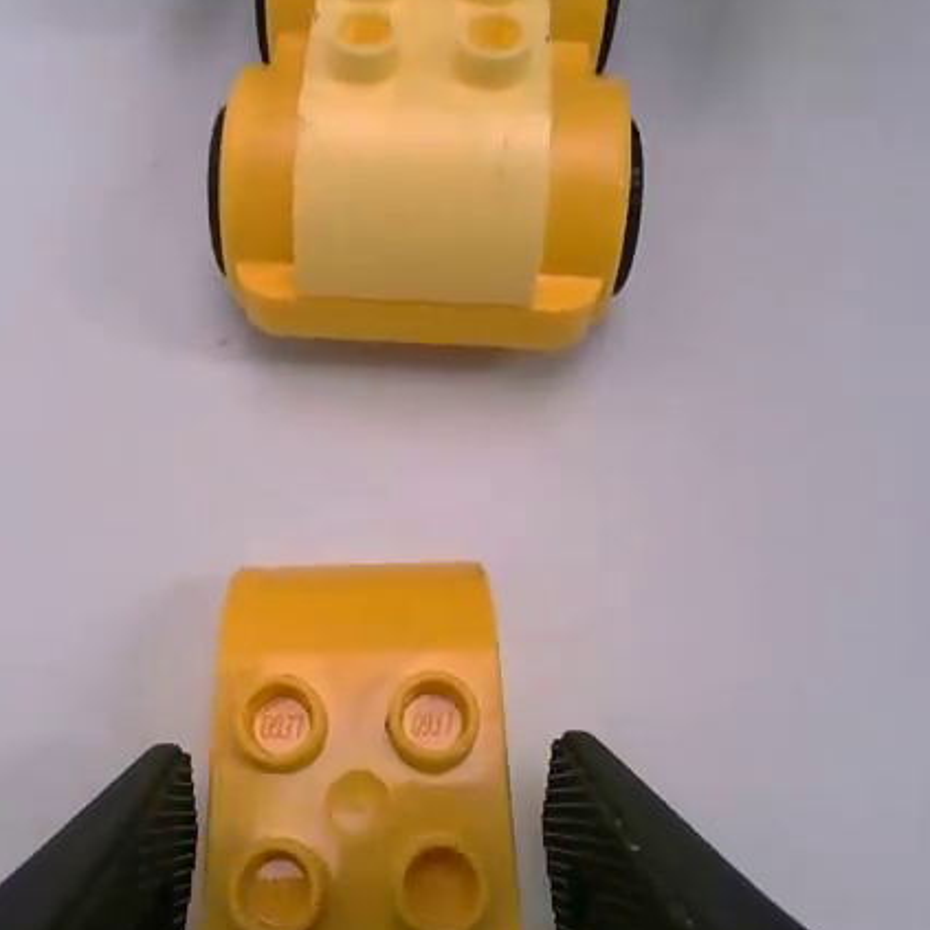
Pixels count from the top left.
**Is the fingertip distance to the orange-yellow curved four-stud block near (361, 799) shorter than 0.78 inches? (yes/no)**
Yes

